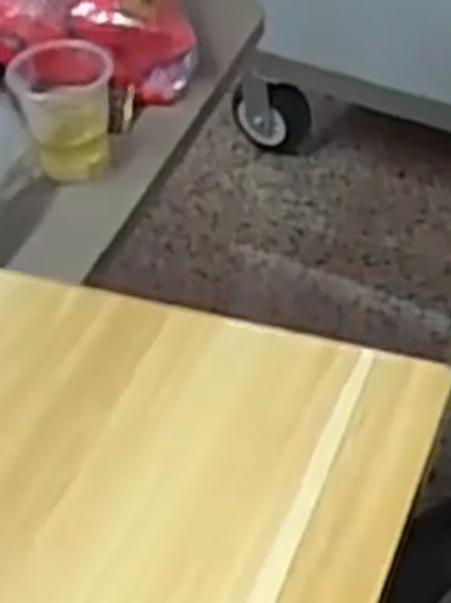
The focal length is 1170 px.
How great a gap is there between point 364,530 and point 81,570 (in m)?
0.092

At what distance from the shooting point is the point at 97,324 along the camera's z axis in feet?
1.451

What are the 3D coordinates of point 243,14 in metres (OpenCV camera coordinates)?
(0.015, -0.219, 0.923)

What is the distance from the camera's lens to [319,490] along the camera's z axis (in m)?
0.377

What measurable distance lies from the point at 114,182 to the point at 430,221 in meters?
0.801

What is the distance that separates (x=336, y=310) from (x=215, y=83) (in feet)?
2.125

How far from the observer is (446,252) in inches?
58.18

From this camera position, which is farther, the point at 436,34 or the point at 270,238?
the point at 270,238

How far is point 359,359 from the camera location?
42.4cm

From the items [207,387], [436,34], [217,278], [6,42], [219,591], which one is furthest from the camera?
[217,278]

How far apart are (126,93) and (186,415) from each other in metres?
0.477

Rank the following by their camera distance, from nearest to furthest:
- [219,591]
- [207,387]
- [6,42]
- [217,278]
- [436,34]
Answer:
[219,591], [207,387], [6,42], [436,34], [217,278]

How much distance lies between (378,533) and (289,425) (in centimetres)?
5.6

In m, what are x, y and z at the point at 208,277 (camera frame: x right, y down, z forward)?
(-0.021, -0.031, 1.528)

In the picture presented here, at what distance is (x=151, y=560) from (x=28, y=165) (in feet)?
1.520

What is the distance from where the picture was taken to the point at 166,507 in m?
0.382

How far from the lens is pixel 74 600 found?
0.361 metres

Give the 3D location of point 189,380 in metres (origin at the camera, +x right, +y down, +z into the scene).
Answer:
(-0.013, 0.029, 0.422)

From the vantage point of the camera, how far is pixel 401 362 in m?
0.421

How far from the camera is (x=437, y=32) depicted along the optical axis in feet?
4.215

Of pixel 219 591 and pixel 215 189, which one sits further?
pixel 215 189

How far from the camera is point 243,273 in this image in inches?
60.25

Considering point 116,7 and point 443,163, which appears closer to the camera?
point 116,7
